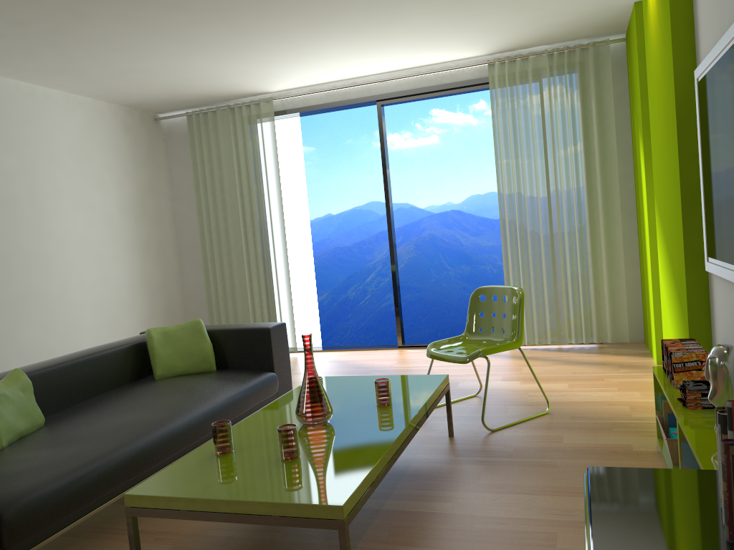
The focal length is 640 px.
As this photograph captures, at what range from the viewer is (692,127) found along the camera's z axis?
3.08m

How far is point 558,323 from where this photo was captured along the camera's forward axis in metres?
5.65

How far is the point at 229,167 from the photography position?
6.54 metres

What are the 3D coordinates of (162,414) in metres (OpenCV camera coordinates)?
(-1.01, 0.69, 3.15)

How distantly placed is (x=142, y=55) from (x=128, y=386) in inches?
98.3

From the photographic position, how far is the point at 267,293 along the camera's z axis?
655 cm

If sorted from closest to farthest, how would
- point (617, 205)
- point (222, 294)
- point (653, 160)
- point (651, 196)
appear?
point (653, 160), point (651, 196), point (617, 205), point (222, 294)

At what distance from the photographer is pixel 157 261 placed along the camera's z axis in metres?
6.62

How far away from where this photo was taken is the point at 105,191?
5961 millimetres

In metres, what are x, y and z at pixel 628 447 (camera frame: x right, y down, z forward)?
(1.28, 0.85, 3.13)

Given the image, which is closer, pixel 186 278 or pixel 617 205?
pixel 617 205

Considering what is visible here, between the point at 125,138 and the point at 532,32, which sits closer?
the point at 532,32

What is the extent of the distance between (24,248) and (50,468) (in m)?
3.12

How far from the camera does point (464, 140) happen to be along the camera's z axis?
39.4 ft

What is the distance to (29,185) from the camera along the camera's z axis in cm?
514

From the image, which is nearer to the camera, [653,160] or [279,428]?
[279,428]

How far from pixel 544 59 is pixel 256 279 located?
3.45 metres

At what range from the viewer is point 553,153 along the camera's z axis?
18.1 feet

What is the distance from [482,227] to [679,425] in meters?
9.85

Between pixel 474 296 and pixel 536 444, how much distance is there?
3.72ft

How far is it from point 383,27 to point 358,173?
25.4ft

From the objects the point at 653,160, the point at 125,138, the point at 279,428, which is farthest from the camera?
the point at 125,138

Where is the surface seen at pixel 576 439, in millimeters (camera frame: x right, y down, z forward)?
(1089, 854, 3302)
